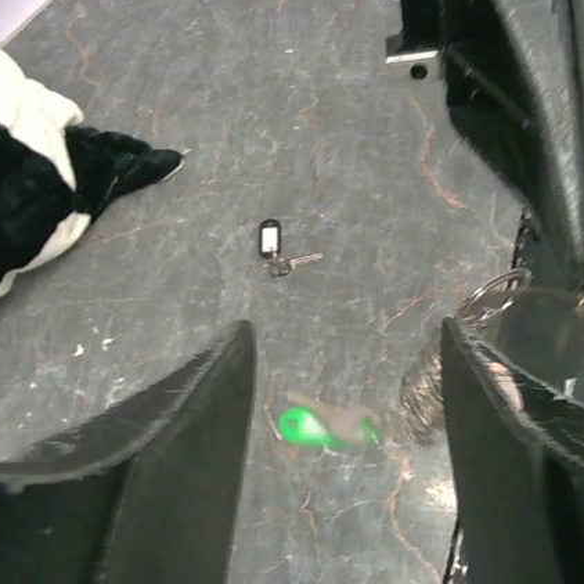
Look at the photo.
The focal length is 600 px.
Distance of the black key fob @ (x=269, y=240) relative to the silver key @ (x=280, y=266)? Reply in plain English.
1.2 inches
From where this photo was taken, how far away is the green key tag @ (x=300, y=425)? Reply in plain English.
Estimated at 19.1 inches.
